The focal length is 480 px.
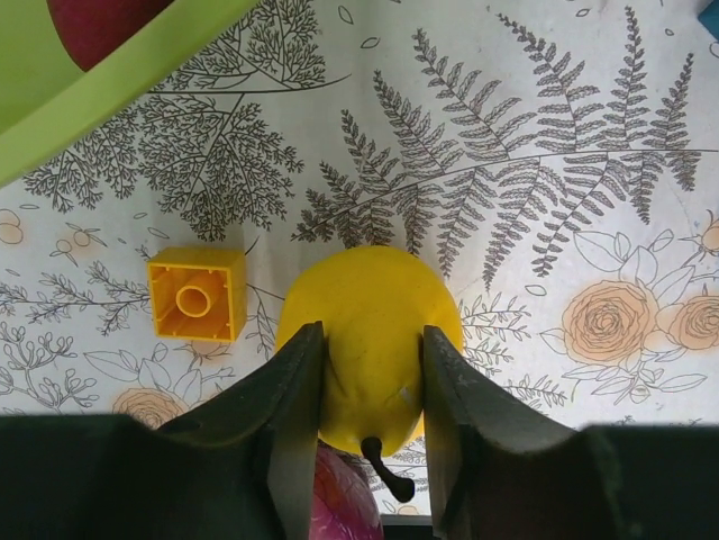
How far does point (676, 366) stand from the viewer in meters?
0.21

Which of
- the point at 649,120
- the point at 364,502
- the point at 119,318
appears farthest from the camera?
the point at 119,318

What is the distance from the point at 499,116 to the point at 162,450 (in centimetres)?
17.0

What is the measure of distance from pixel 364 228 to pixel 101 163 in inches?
4.14

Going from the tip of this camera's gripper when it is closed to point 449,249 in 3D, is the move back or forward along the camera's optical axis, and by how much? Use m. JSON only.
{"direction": "forward", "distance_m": 0.045}

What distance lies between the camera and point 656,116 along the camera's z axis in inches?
6.73

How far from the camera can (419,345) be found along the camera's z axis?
0.14 meters

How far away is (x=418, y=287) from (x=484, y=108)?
0.235ft

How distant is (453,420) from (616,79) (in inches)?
5.92

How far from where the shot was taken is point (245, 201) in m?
0.19

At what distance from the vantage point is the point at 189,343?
0.713ft

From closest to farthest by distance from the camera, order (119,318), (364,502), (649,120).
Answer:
(649,120)
(364,502)
(119,318)

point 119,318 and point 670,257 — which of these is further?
point 119,318

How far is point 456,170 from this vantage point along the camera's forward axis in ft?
0.60

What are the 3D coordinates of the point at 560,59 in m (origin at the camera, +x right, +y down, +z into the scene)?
(0.071, -0.074, 0.167)

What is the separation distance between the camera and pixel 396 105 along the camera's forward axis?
0.18 m

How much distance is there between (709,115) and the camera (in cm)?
16.9

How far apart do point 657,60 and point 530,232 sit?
0.241 ft

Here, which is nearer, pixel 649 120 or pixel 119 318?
pixel 649 120

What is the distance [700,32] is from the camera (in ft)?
0.53

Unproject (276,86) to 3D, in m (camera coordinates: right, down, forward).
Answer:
(-0.030, -0.066, 0.177)

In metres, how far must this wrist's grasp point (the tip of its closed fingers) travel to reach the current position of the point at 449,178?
0.07

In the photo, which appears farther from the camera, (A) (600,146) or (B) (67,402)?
(B) (67,402)

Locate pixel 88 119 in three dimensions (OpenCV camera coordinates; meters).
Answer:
(-0.059, -0.032, 0.106)

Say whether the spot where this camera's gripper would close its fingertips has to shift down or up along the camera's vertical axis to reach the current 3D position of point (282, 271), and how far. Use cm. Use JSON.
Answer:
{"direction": "up", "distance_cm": 2.0}

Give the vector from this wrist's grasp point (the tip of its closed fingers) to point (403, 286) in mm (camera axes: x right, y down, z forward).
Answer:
(10, -15, 5)

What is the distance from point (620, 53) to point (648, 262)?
81mm
